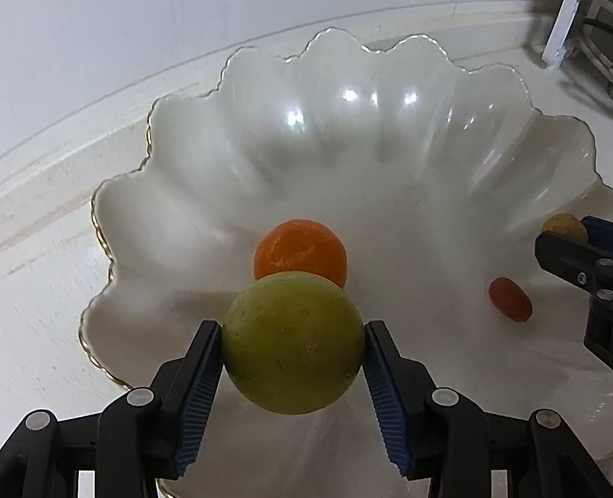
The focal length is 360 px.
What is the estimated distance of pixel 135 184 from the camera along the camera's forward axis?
0.522ft

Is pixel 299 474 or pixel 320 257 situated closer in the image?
pixel 299 474

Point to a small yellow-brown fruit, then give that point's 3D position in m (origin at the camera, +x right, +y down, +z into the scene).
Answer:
(562, 224), at (0.124, -0.010, 0.142)

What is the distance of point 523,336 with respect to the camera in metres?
0.170

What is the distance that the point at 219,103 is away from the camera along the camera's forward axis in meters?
0.193

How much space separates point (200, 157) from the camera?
0.631 feet

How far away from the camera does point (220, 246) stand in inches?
7.72

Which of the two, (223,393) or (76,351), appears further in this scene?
(76,351)

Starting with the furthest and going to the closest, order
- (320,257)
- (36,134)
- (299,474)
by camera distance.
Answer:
1. (36,134)
2. (320,257)
3. (299,474)

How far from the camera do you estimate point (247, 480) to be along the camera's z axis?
109 millimetres

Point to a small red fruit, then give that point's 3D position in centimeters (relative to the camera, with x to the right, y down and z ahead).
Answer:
[509, 299], at (11.0, 2.8, 17.3)

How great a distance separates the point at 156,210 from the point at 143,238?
0.018m

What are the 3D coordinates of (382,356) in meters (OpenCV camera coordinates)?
(0.020, 0.028, 0.090)

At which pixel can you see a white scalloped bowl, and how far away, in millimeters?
(355, 119), 227 millimeters

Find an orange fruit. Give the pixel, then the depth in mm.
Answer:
[299,248], 162 mm

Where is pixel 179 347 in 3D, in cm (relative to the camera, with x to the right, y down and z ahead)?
(-5.5, 4.3, 14.7)

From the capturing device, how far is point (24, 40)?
0.132m

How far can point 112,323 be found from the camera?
12.5cm

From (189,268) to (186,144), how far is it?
0.068 meters

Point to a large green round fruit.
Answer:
[293, 349]

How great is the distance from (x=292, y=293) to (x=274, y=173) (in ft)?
0.439

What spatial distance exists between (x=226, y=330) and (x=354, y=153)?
0.542ft
